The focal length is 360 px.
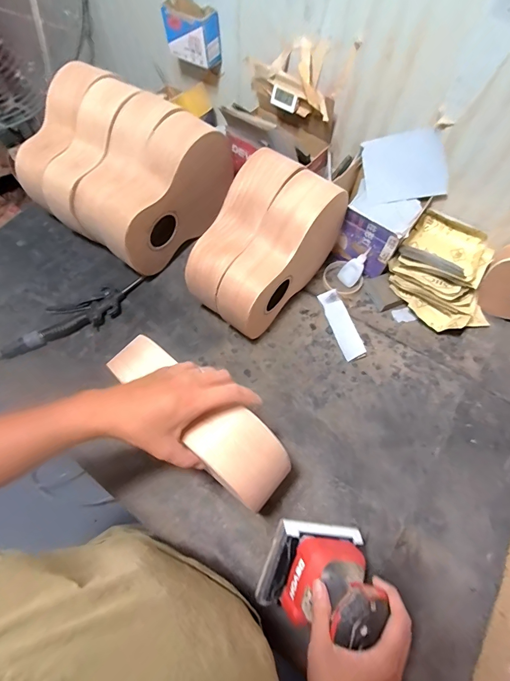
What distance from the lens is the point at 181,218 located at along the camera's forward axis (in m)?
0.721

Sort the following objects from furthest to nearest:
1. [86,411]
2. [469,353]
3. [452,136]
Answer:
[469,353] → [452,136] → [86,411]

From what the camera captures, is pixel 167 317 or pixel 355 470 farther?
pixel 167 317

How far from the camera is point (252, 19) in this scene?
26.91 inches

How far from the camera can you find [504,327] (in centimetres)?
73.3

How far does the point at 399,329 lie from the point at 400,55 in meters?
0.468

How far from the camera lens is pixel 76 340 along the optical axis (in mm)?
699

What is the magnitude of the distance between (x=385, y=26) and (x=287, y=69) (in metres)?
0.198

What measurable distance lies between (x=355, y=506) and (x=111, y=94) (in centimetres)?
84.2

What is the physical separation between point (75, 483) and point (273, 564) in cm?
101.3

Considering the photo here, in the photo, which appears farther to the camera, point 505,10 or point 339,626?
point 505,10

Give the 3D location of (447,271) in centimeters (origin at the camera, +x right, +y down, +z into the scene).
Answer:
(36.5, -13.0, 68.8)

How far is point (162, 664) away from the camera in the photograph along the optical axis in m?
0.213

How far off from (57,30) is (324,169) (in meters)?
0.723

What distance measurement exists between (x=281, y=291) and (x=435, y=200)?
36.5 cm

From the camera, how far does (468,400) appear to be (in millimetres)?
672

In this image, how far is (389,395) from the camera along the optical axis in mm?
677

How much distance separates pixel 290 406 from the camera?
26.24 inches

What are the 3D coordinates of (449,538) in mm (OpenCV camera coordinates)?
(305, 311, 571)

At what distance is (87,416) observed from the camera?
14.10 inches

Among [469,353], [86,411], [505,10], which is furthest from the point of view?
[469,353]

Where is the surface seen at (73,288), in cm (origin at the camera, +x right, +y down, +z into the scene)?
(-37.9, -10.9, 75.7)

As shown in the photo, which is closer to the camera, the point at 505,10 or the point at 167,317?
the point at 505,10
